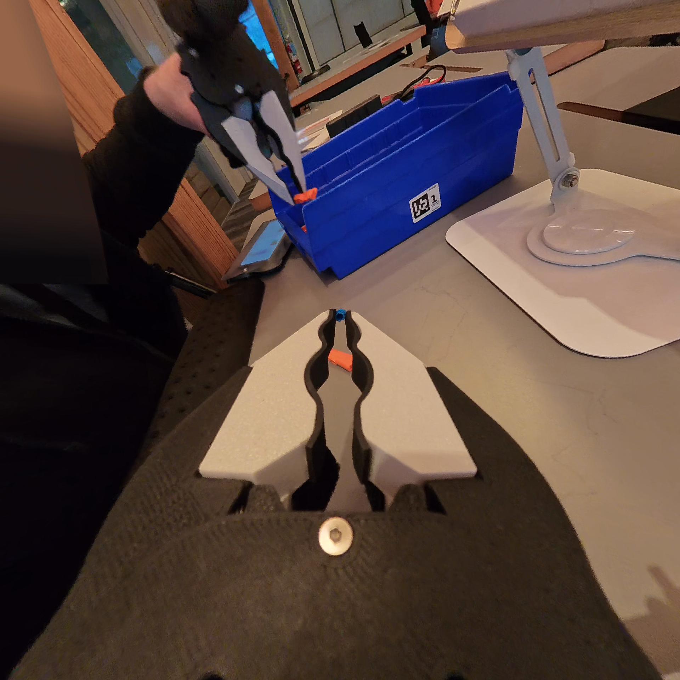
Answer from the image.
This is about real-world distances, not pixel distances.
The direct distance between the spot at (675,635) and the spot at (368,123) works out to 22.3 inches.
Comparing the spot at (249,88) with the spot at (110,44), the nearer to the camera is the spot at (249,88).
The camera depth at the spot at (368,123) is 17.5 inches.
